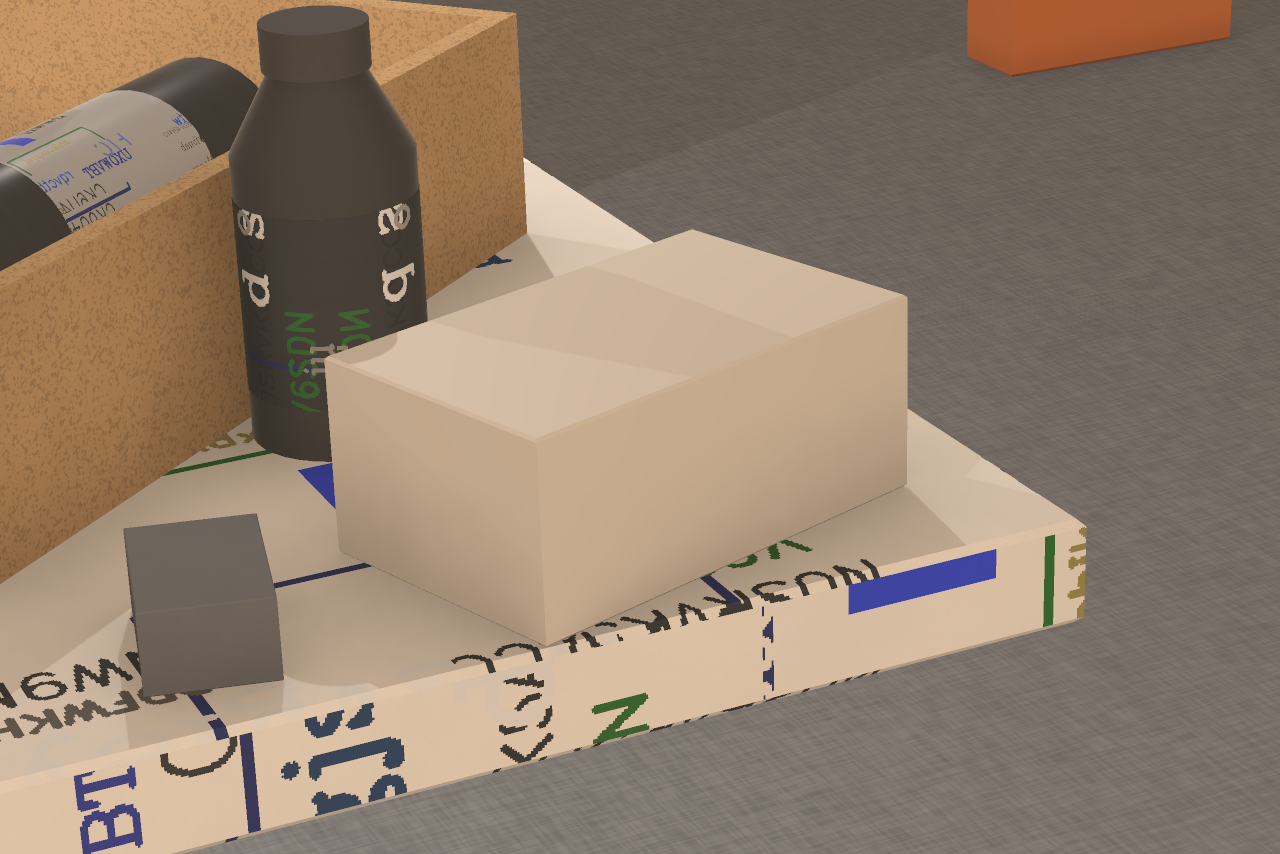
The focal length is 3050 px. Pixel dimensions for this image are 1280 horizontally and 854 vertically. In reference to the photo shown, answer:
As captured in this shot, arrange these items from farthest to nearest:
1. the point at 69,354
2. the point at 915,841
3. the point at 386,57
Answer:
the point at 915,841
the point at 386,57
the point at 69,354

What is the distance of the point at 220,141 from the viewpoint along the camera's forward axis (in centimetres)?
95.8

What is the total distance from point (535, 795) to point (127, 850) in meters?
1.285

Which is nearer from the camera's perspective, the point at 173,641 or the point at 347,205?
the point at 173,641

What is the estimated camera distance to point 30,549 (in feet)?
2.572

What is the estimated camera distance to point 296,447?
33.10 inches

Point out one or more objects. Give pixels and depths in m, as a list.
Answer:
- block [203,605]: 0.709 m

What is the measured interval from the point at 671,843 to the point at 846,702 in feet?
0.713

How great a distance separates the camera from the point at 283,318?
2.711 ft

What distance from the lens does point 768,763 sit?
2.003 metres

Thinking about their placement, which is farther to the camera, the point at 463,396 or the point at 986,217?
the point at 986,217

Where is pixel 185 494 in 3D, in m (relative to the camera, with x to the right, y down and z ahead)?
(-0.123, 0.018, 0.823)

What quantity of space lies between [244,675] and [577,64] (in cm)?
286.4

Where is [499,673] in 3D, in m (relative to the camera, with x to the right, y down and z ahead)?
(-0.033, 0.059, 0.726)

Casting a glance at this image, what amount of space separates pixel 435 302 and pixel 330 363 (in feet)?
0.633

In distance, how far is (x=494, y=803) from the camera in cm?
196.6

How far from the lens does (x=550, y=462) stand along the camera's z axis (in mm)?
715

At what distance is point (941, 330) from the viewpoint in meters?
2.718
